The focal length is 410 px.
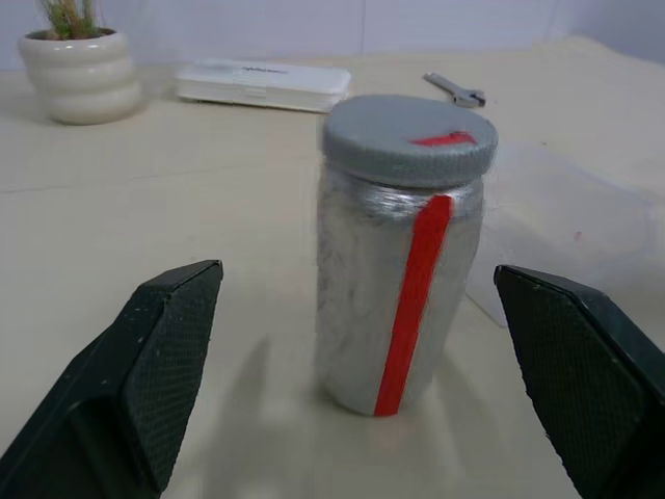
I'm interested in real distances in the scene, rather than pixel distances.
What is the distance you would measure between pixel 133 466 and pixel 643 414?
7.6 cm

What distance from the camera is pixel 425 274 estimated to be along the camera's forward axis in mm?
118

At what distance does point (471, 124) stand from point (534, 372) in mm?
71

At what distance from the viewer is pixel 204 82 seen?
1.406ft

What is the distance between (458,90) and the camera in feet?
1.597

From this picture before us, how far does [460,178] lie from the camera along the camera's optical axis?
106 mm

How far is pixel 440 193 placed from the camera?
0.106m

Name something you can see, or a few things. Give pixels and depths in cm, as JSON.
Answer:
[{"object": "plant pot", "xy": [81, 73], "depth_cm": 36.3}, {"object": "lid", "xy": [408, 138], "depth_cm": 10.8}]

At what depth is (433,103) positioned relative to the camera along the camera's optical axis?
0.131m

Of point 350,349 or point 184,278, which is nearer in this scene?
point 184,278

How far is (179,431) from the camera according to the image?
0.238 ft

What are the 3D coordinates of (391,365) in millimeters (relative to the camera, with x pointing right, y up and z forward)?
(20, -40, 143)

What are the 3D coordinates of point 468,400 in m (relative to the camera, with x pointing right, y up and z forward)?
(0.056, -0.062, 0.170)

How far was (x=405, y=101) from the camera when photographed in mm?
133

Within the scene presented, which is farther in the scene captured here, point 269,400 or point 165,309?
point 269,400

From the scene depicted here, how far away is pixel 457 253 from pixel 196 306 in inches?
2.89

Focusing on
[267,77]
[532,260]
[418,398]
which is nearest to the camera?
[418,398]

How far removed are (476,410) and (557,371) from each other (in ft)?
0.335
